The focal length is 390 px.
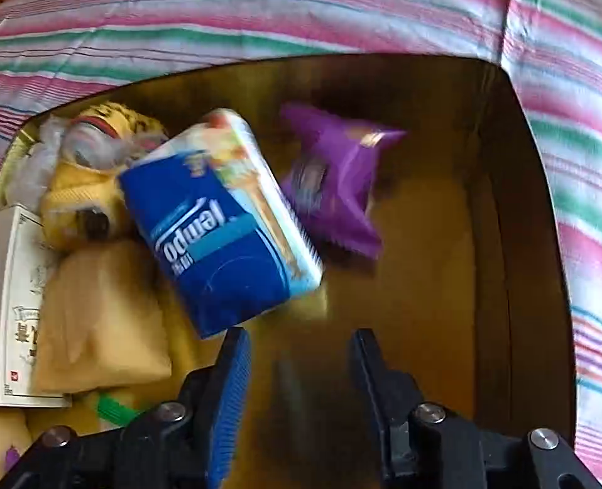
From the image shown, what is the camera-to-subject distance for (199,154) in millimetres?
132

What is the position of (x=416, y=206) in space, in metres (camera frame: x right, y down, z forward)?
(0.055, -0.018, 0.176)

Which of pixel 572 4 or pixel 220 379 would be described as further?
pixel 572 4

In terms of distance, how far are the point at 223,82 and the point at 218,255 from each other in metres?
0.091

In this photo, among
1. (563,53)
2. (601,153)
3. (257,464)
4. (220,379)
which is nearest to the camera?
(220,379)

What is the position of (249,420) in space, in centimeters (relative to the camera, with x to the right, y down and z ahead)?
(-2.2, 7.7, 15.5)

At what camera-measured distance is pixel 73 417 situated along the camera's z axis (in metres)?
0.165

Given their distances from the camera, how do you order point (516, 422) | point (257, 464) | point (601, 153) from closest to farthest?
point (516, 422) → point (257, 464) → point (601, 153)

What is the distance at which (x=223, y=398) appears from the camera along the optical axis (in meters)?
0.083

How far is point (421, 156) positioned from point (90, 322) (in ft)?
0.558

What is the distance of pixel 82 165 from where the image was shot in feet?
0.481

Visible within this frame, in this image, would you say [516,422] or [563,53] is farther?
[563,53]

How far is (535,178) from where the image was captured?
0.387 feet

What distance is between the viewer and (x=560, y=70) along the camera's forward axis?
19.3cm

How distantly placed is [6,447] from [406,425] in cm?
19.7

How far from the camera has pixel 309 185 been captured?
15.0 cm

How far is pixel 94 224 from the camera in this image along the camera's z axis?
154 mm

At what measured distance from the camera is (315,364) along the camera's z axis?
0.159 m

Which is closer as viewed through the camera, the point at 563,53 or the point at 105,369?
the point at 105,369

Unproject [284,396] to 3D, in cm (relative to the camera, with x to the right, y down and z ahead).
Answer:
(-0.7, 6.5, 15.7)

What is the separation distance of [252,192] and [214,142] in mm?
23

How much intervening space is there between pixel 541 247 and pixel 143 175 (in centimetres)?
14.4

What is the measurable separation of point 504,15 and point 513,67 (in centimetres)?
5.6
